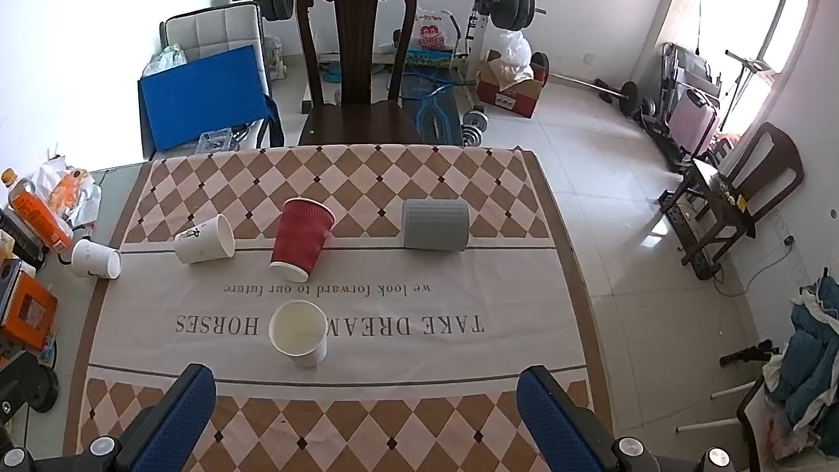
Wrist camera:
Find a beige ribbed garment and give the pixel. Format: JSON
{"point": null}
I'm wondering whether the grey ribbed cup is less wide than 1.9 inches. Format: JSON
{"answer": false}
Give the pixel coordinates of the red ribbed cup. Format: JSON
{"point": [301, 240]}
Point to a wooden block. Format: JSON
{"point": null}
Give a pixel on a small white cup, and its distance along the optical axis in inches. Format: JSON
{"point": [96, 259], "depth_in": 21.1}
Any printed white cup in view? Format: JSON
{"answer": true}
